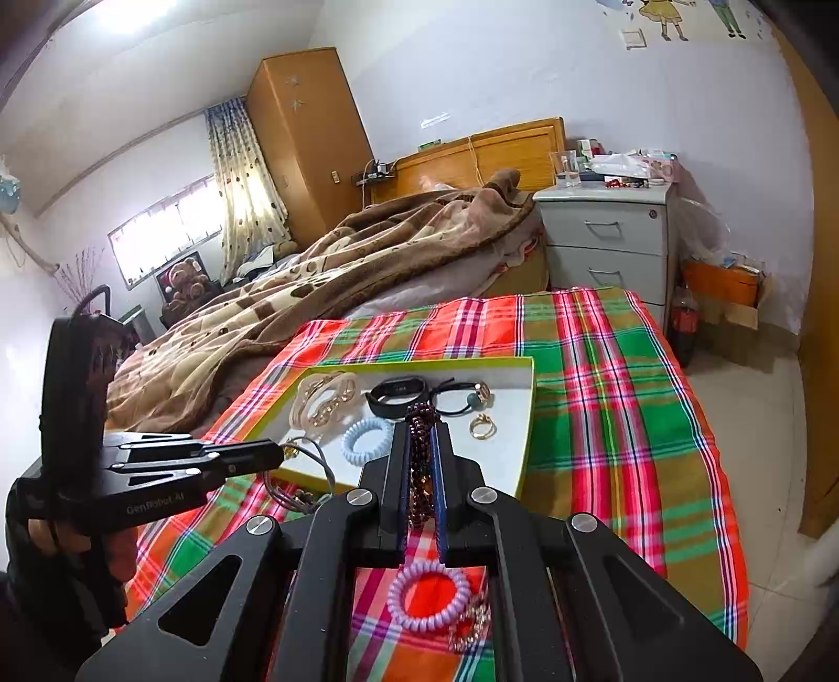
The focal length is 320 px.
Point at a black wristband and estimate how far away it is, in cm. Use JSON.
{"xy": [406, 384], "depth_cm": 34.0}
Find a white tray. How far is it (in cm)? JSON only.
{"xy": [502, 455], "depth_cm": 24.3}
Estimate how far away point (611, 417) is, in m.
0.233
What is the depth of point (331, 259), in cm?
119.0
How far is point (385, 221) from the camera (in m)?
1.419
